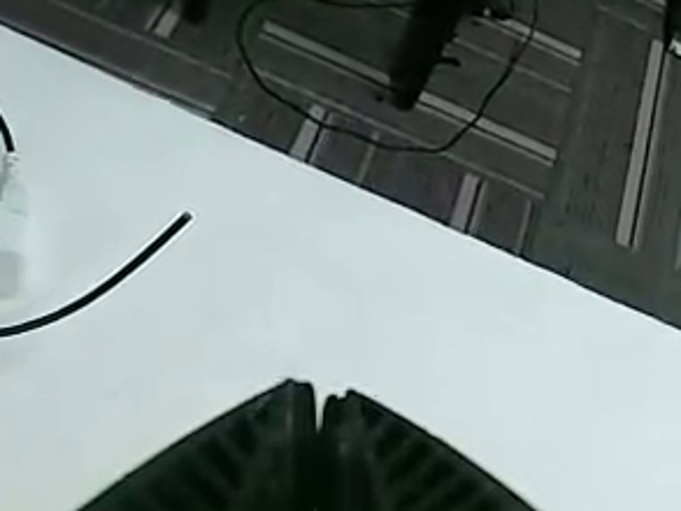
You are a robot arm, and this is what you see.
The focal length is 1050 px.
Operator: Compute the depth difference, the point at [105, 29] minus the point at [498, 333]. Use cm. Number only.
Robot: 107
Operator: Compute the depth difference, the point at [168, 22] minus the point at [45, 124]. Use cm. Number only.
Robot: 112
Operator: Please estimate how far the point at [644, 119] lies from the point at [624, 228]. Use cm. Number only.
Robot: 25
Operator: What's the depth of the point at [644, 119] in this frame, in cm? Number only.
Robot: 175
